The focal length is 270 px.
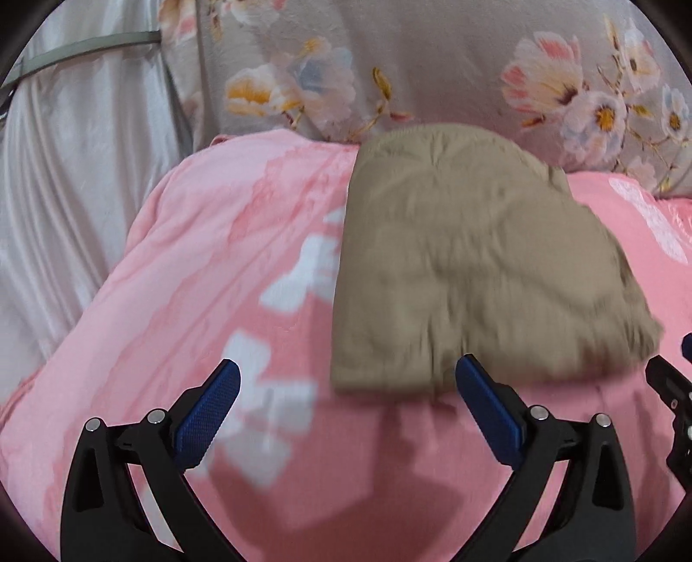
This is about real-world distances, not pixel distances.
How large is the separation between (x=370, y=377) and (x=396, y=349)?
21 mm

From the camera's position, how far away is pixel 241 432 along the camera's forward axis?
0.148m

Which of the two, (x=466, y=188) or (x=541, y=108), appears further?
(x=541, y=108)

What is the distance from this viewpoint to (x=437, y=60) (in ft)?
1.043

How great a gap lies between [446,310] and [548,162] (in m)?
0.538

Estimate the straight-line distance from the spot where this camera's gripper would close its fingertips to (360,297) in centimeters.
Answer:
3.4

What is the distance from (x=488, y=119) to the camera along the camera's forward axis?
38.1 cm

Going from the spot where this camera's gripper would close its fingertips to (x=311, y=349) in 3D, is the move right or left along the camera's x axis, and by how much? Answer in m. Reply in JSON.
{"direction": "left", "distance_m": 0.026}

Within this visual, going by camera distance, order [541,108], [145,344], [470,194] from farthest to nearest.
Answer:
1. [541,108]
2. [145,344]
3. [470,194]

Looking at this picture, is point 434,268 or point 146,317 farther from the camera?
point 146,317

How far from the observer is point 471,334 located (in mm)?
116

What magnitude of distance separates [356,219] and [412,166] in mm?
64

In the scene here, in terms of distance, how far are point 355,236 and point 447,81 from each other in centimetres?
40.0

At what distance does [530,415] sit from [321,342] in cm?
16.0

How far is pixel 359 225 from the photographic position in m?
0.184

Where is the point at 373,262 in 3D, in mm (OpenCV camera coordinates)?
(16, -11, 158)

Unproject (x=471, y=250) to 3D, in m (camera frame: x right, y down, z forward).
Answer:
(0.067, -0.016, 0.130)

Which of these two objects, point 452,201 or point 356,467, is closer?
point 356,467

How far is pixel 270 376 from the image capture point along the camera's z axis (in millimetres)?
181

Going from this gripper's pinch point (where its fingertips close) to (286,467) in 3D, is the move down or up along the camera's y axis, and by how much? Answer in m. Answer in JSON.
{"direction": "down", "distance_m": 0.079}

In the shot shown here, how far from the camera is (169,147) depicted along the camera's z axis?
1.411 feet

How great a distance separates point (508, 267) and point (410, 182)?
0.098m

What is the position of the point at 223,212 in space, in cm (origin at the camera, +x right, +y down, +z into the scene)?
(-18.6, -10.3, 36.5)

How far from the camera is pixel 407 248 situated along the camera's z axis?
0.150 m

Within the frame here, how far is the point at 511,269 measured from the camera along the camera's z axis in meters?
0.116

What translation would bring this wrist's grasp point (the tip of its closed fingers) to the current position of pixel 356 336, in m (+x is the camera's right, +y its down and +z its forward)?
(0.006, -0.003, 0.015)

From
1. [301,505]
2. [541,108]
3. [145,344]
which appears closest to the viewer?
[301,505]
